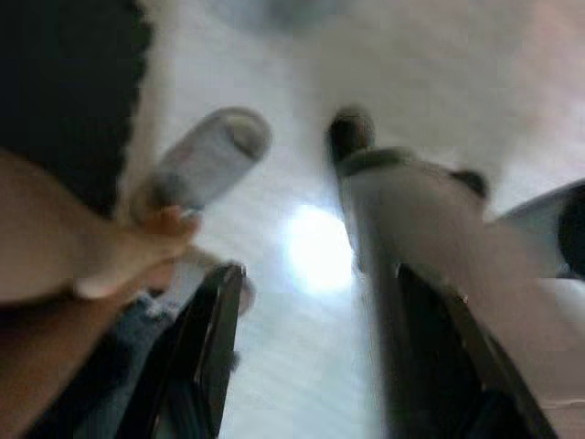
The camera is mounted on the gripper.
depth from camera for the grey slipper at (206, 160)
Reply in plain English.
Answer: In camera coordinates, the grey slipper at (206, 160) has a depth of 23.8 inches.
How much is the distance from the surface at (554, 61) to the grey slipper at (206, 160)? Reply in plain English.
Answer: Straight-line distance, the surface at (554, 61) to the grey slipper at (206, 160): 20.9 inches.
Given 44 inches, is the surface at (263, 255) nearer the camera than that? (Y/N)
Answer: Y
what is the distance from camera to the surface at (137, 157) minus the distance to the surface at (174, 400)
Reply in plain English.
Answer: The surface at (137, 157) sits deeper in the scene than the surface at (174, 400), by 21.5 inches.
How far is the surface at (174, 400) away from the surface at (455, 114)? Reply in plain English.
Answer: The distance separating the surface at (174, 400) and the surface at (455, 114) is roughly 22.8 inches.
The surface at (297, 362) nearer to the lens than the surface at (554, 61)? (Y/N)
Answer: N
